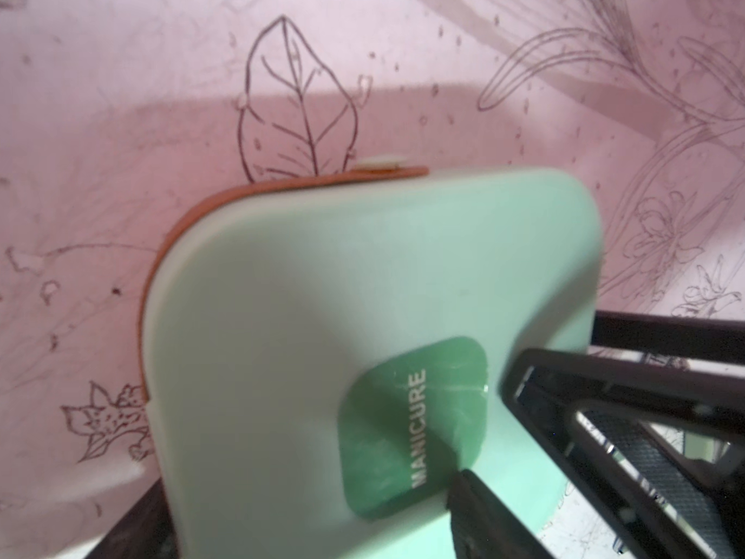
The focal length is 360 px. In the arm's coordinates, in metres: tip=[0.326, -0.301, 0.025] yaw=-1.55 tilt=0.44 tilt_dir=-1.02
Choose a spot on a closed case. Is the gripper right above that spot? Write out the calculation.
Closed case: pixel (353, 315)
Where the gripper would land: (321, 491)
Offset right in the image ≈ 0.001 m
Offset up in the image ≈ 0.050 m
Image right, in the arm's axes = (cos(yaw), sin(yaw)) = (cos(-1.55), sin(-1.55)) = (0.021, -1.000)
Image up, in the arm's axes = (-sin(yaw), cos(yaw)) = (1.000, 0.021)
Move = offset right * image right + offset up * image up = 0.001 * (0.021, -1.000) + 0.050 * (1.000, 0.021) = (0.050, 0.000) m
Target = tip + move = (0.326, -0.301) + (0.050, 0.000) = (0.376, -0.301) m
Length of the move = sqrt(0.050^2 + 0.000^2) = 0.050 m
Lined up (within 0.02 m)? 0.050 >= 0.02, so no
